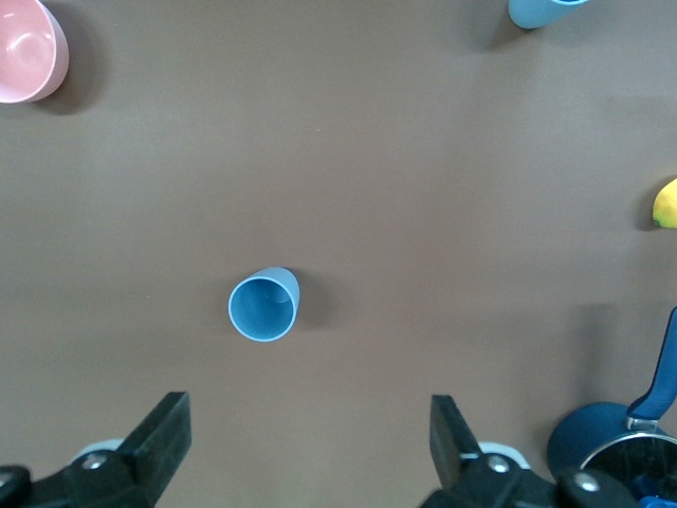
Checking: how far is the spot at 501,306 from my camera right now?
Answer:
56.2 centimeters, roughly.
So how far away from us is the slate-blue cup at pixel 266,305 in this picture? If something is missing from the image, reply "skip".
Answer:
It's about 54.7 centimeters away.
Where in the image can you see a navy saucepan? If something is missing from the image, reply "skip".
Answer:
603,450
